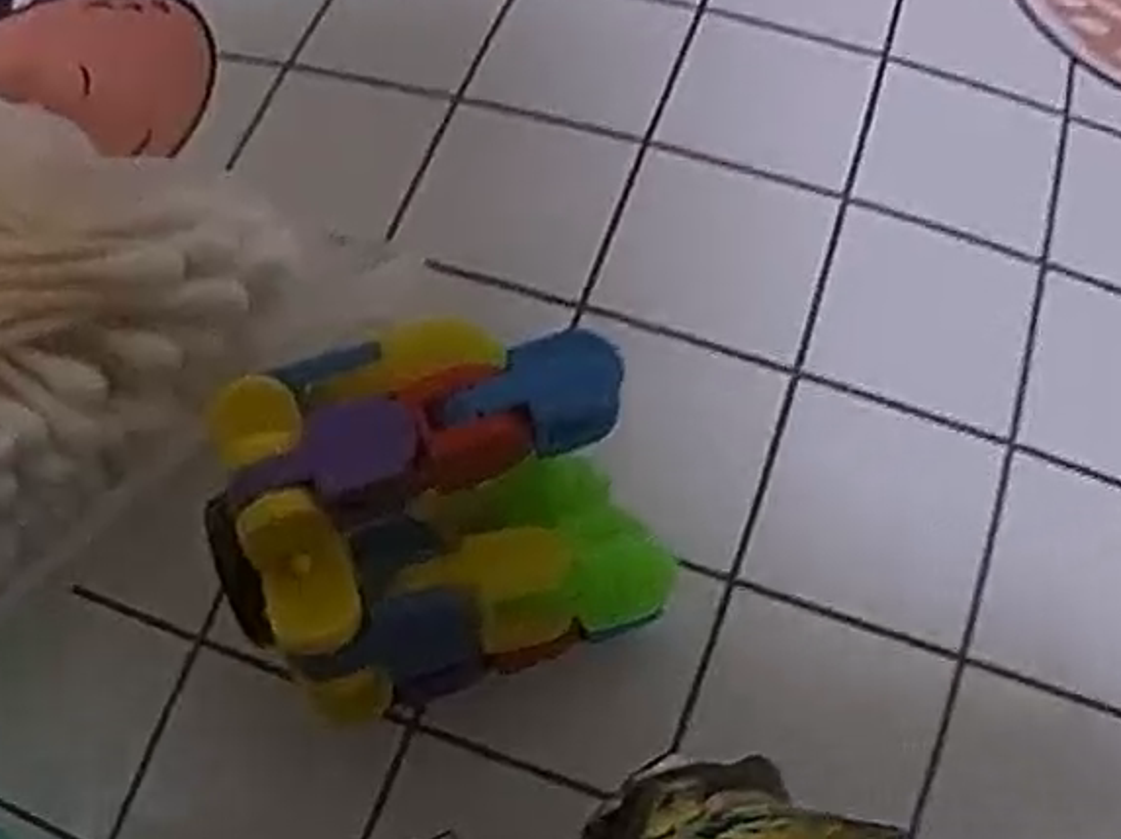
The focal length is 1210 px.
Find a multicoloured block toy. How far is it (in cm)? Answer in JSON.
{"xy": [411, 521], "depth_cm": 11.4}
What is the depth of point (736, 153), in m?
0.15
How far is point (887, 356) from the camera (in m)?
0.14
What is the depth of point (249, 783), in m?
0.14
